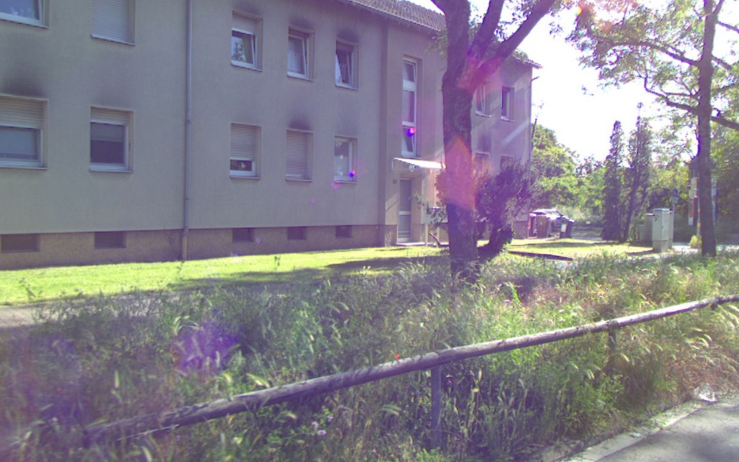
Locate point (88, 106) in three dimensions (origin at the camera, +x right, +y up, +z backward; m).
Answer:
(-5.94, 2.54, -13.44)

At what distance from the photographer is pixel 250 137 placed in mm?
17363

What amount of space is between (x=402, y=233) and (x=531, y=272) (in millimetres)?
13056

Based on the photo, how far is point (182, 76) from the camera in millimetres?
15309

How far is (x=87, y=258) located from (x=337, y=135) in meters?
8.83

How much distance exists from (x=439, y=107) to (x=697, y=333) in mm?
17572

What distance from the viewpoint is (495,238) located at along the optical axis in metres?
18.5

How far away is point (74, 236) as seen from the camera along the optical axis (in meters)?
13.4

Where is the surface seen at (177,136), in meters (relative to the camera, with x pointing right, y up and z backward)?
(-4.54, 2.14, -15.28)

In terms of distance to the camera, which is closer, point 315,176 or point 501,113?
point 315,176

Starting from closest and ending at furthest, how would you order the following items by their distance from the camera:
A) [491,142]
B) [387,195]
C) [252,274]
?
[252,274]
[387,195]
[491,142]

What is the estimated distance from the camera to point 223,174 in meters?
16.4

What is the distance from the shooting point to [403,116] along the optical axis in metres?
21.8

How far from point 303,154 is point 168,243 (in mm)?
5207

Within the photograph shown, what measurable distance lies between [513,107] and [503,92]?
1867 mm

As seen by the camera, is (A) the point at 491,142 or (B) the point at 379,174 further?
(A) the point at 491,142

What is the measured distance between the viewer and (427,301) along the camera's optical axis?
720 centimetres

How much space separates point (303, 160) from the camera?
18.9m

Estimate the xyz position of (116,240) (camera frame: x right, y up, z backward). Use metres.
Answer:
(-5.65, -0.22, -14.32)

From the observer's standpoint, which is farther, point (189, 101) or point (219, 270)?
point (189, 101)

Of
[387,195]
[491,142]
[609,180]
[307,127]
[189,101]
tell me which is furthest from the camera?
[609,180]

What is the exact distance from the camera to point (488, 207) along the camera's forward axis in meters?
19.6

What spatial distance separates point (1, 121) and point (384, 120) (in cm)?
1191
